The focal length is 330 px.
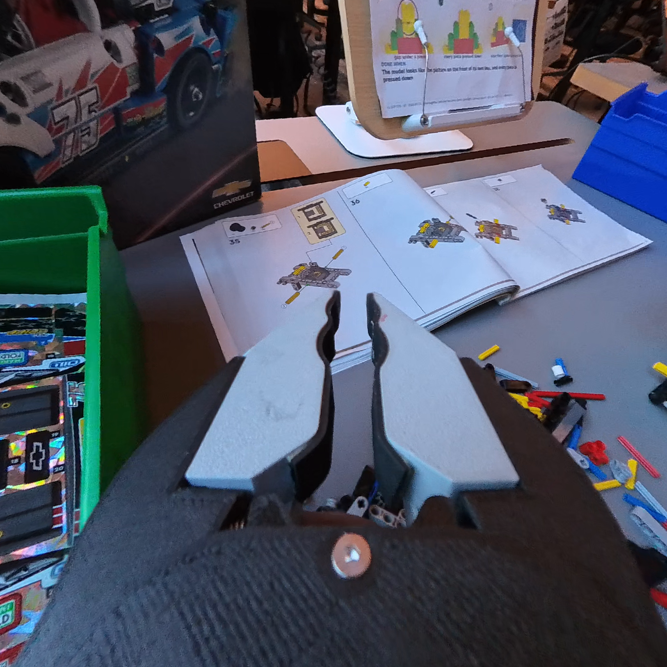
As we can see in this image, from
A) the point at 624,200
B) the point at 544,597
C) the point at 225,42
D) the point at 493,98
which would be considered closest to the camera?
the point at 544,597

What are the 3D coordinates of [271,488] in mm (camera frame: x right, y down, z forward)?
(-12, 30, 67)

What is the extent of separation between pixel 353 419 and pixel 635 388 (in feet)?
0.808

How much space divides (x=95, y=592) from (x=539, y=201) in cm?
53.8

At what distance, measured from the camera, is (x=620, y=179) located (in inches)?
17.54

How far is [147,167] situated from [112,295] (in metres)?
0.159

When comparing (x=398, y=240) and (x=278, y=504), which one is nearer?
(x=278, y=504)

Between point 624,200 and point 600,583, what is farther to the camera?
point 624,200

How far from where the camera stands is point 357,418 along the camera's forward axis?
23.1 centimetres

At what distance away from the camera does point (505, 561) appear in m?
0.049

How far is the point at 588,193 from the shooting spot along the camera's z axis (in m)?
0.464

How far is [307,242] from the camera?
328 mm

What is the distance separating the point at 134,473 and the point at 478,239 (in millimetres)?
377

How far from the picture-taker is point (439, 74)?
0.368 m

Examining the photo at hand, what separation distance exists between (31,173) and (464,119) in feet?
1.384

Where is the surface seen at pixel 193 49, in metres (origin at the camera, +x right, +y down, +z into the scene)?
(-0.100, -0.206, 0.241)

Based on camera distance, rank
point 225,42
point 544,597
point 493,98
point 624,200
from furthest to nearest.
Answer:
point 624,200 > point 493,98 > point 225,42 > point 544,597

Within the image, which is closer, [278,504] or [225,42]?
[278,504]

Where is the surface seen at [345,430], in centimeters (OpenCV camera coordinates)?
(0.9, 6.5, 22.5)

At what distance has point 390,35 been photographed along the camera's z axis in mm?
328

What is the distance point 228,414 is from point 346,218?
11.77 inches

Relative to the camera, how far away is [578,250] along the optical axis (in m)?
0.366

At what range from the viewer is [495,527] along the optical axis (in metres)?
0.056
